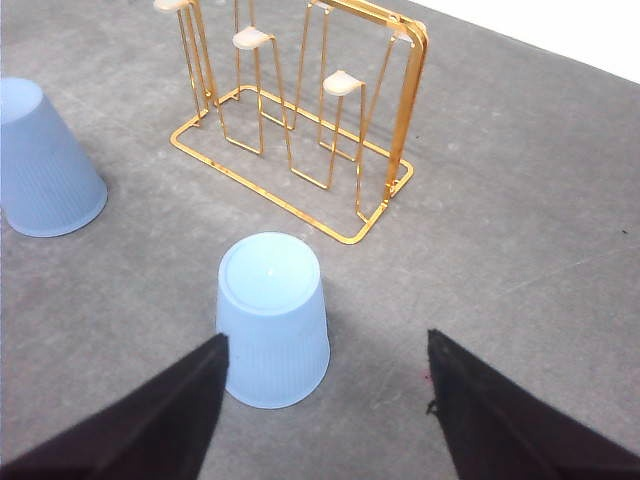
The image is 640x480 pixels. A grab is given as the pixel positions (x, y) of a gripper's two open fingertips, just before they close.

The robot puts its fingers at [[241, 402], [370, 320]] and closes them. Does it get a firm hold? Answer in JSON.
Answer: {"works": false, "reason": "misses"}

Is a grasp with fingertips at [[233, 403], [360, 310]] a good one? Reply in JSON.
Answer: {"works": false, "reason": "slips"}

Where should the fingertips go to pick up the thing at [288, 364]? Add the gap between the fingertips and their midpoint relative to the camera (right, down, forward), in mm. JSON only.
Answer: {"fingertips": [[200, 318], [337, 305]], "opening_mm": 81, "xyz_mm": [-34, 44, 268]}

